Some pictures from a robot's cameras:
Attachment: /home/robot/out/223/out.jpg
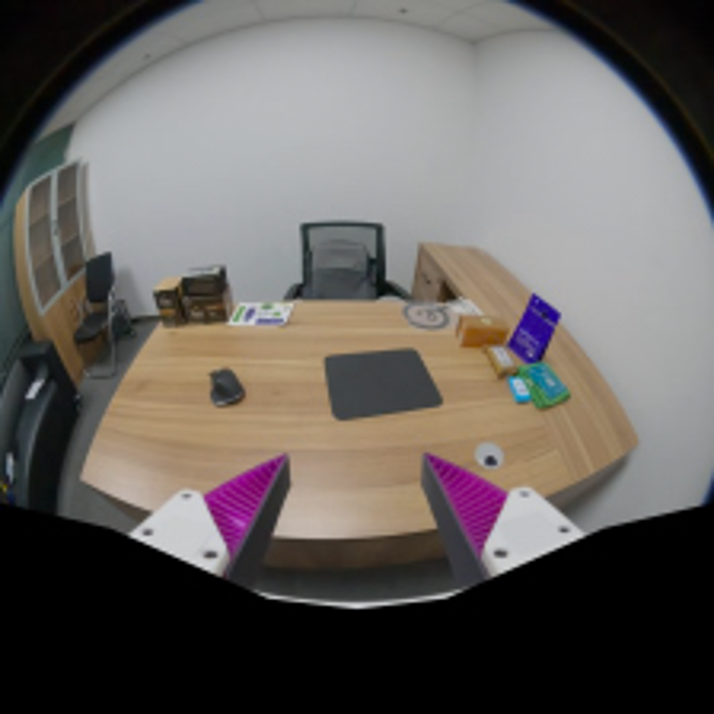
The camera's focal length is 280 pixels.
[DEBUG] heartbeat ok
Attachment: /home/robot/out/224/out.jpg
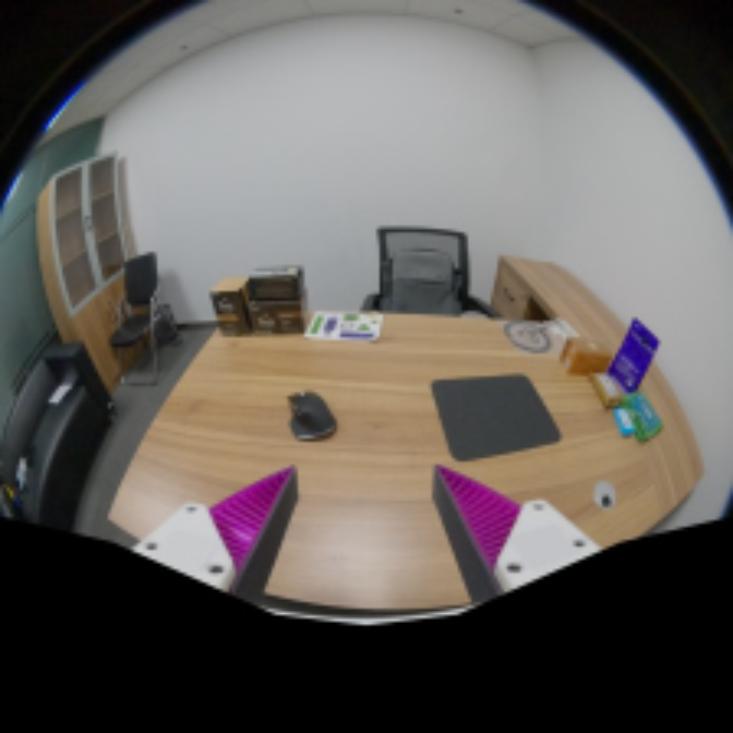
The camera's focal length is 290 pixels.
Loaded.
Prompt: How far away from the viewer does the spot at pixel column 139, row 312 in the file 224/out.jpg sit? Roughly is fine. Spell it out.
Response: one hundred ninety-one centimetres

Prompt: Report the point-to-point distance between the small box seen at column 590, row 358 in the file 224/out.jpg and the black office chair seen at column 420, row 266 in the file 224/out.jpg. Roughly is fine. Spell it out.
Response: seventy-seven centimetres

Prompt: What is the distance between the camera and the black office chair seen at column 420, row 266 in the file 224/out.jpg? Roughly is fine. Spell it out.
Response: one hundred thirteen centimetres

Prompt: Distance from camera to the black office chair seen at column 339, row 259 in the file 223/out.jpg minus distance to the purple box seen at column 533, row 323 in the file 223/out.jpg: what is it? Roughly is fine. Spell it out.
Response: fifty-two centimetres

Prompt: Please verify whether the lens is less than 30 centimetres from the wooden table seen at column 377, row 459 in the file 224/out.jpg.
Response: no

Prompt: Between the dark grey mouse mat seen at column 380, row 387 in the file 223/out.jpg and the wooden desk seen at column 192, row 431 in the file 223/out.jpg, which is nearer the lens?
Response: the wooden desk

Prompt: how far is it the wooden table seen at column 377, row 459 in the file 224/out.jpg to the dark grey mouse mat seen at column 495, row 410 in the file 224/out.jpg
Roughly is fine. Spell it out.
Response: twenty-seven centimetres

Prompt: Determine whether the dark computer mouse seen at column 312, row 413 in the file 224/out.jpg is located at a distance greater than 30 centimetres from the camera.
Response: yes

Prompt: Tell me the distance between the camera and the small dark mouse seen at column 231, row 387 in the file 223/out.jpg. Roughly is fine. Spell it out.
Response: fifty-eight centimetres

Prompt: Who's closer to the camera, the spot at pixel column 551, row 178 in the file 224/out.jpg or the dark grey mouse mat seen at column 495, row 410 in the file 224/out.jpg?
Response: the dark grey mouse mat seen at column 495, row 410 in the file 224/out.jpg

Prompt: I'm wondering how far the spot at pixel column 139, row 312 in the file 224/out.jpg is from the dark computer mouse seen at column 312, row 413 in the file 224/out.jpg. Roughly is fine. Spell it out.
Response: two hundred forty-seven centimetres

